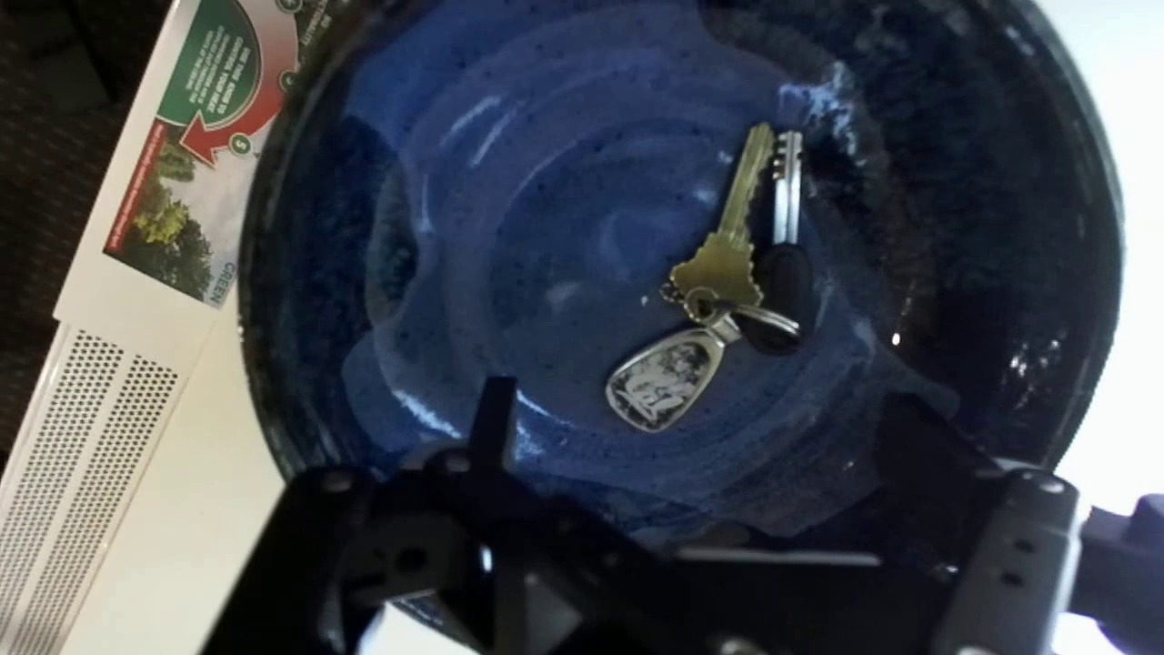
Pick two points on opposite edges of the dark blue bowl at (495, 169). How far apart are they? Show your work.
Actual span ~ 17.8 cm
Edges: (242, 272), (1118, 272)
Span in pixels = 1118 - 242 = 876 px
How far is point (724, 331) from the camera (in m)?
0.197
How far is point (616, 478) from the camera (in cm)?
21.3
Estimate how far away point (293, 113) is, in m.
0.119
